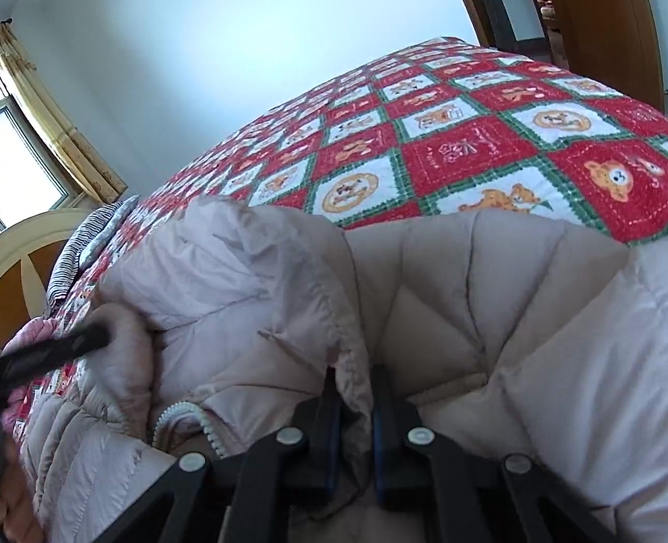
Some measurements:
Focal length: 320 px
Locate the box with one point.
I'd need a view that shows the box, and this one doesn't.
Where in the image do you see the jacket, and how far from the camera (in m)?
column 547, row 304, 0.088 meters
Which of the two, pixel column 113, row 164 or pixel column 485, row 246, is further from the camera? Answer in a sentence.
Between pixel column 485, row 246 and pixel column 113, row 164, the one that lies farther from the camera is pixel column 113, row 164.
